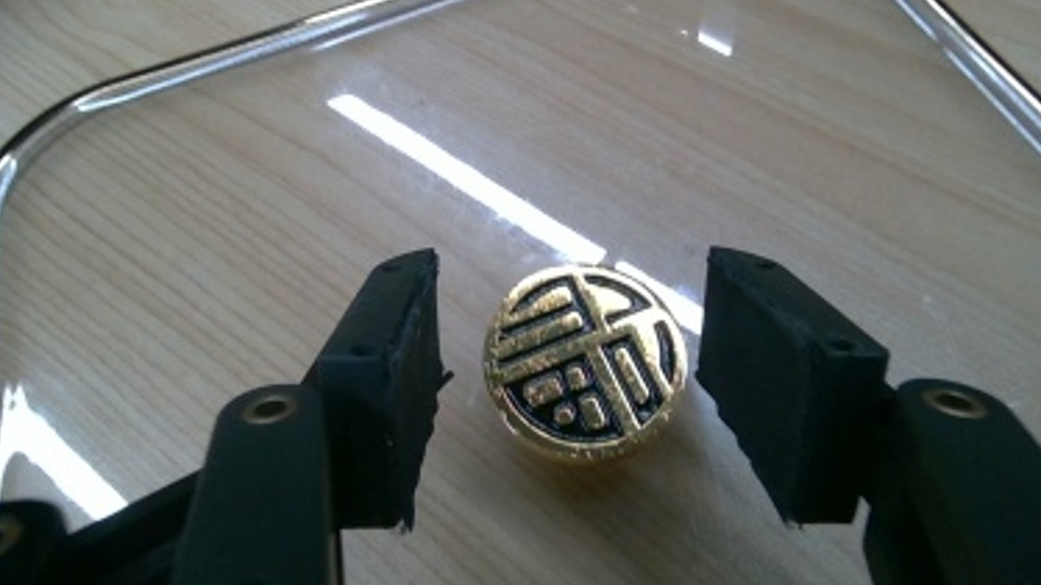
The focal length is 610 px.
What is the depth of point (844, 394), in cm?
6.8
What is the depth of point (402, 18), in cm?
17.7
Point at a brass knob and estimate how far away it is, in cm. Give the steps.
Pixel: (583, 346)
Edges: (494, 318), (668, 406)
Span in pixels = sqrt((668 - 494)**2 + (406 - 318)**2) = 195 px
Real span ~ 3.2 cm
Distance = focal length * real span / span in pixels = 610 * 3.2 / 195 = 10.0 cm
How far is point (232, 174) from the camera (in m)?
0.16
